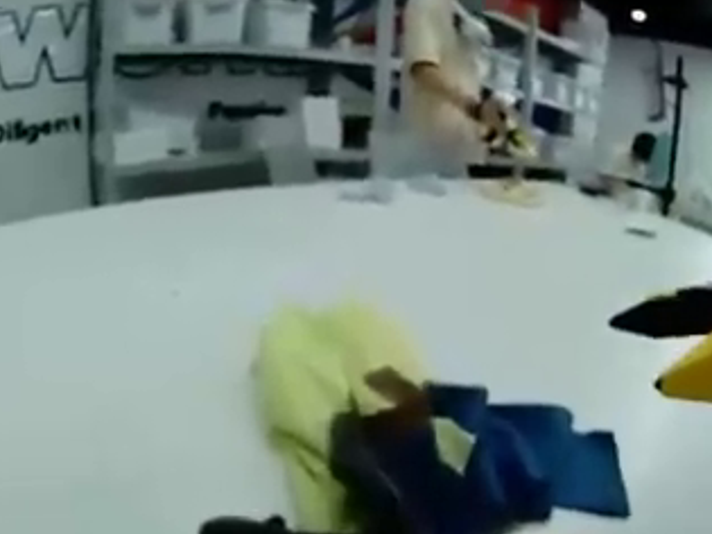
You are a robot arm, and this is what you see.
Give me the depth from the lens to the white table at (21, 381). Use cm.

33 centimeters

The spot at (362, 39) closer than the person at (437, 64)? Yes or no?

no

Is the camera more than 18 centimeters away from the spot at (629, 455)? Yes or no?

yes

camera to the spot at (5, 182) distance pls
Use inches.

80 inches

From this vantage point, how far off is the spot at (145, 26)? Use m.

1.83 meters

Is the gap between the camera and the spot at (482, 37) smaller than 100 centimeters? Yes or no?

no

